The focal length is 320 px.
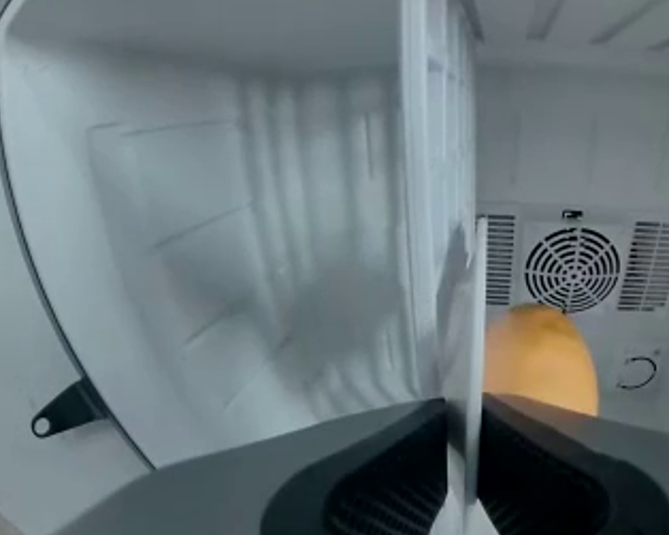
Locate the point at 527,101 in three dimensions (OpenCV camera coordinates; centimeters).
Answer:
(12.5, -11.7, 17.5)

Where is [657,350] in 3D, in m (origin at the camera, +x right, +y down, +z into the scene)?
(0.285, 0.091, 0.194)

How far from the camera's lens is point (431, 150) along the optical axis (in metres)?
0.091

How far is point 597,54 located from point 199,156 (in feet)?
0.846

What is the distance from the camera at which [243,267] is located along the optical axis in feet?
0.823

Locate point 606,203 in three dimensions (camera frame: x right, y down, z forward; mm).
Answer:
(194, -45, 174)

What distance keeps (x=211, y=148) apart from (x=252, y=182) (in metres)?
0.043

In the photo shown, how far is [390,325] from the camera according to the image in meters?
0.310

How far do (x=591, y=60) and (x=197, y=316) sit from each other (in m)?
0.304

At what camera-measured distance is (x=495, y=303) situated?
255 mm

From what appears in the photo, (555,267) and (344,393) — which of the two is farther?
(344,393)

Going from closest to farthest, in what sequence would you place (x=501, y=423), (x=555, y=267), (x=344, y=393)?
(x=501, y=423) < (x=555, y=267) < (x=344, y=393)

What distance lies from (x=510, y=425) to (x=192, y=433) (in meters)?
0.210

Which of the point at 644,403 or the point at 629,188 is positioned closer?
the point at 629,188

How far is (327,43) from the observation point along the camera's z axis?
160 millimetres

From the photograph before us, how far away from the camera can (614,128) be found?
150 millimetres

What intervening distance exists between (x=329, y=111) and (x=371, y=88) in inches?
1.54

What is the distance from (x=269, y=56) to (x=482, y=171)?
0.165 meters

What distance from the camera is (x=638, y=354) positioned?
0.676 ft

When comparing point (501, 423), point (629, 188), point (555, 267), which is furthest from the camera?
point (555, 267)

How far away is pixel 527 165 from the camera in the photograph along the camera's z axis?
193 mm

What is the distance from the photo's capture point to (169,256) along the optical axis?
197 millimetres
